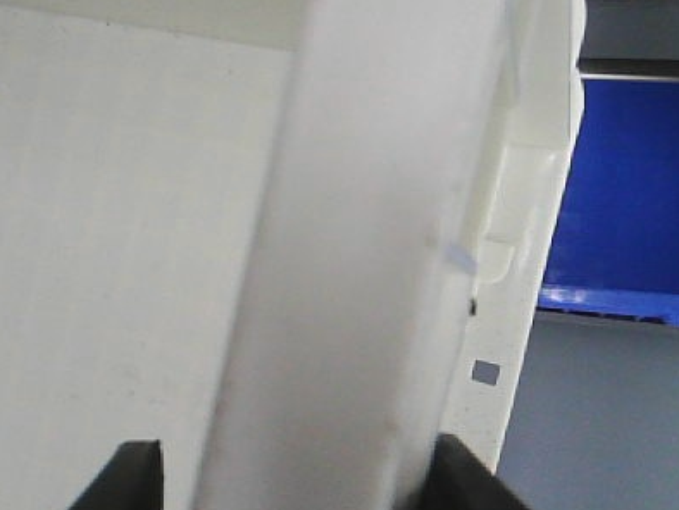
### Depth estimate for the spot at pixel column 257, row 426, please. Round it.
0.08 meters

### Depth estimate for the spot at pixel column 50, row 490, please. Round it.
0.30 meters

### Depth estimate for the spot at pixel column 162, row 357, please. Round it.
0.31 meters

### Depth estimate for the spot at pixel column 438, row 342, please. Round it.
0.08 meters

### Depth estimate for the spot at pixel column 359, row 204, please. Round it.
0.08 meters

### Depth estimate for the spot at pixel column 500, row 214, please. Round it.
0.29 meters

